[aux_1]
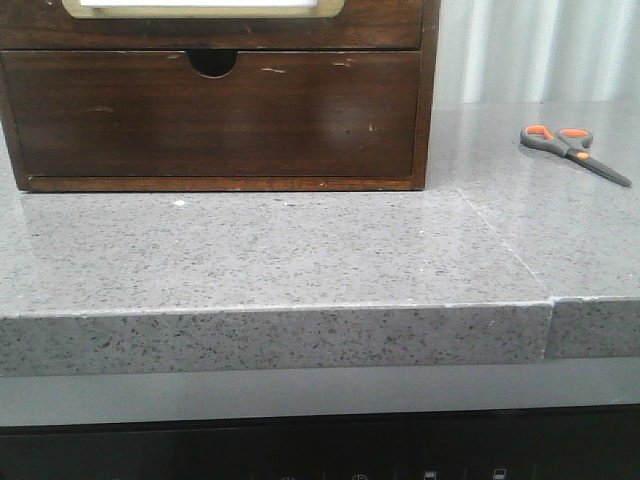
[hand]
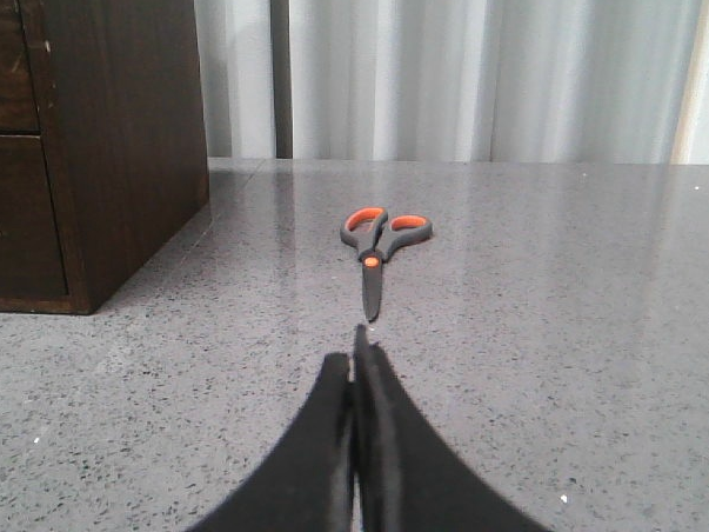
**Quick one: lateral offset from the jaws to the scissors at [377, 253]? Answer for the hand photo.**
Right by 0.019 metres.

